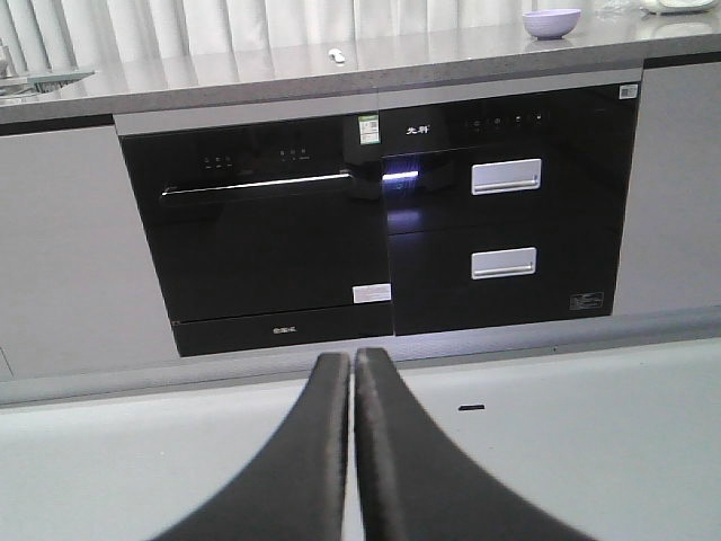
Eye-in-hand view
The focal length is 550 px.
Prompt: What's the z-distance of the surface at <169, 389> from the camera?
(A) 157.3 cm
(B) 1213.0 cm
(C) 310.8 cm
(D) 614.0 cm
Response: (A)

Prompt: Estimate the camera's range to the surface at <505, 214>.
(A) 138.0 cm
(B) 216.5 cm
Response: (A)

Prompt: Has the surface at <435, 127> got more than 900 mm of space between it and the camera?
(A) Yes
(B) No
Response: (A)

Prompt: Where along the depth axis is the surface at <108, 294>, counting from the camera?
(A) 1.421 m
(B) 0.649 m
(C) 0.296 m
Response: (A)

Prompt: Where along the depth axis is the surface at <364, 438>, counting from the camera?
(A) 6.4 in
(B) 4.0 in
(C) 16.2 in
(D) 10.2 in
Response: (B)

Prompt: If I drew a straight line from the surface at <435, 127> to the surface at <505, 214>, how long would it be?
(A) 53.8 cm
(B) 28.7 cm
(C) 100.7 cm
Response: (B)

